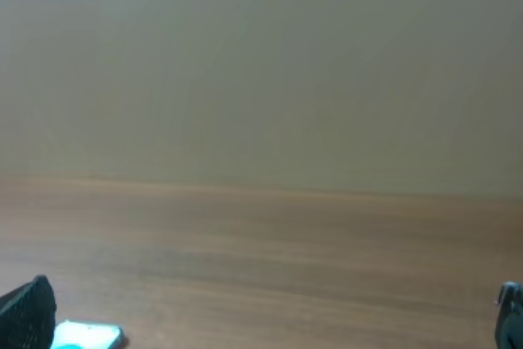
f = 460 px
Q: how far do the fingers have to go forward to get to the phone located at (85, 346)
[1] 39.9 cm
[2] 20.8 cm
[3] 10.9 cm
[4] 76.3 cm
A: [2] 20.8 cm
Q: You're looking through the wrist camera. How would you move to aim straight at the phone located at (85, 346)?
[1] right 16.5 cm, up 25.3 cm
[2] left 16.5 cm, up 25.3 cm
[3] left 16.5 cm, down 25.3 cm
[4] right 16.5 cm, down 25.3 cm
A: [3] left 16.5 cm, down 25.3 cm
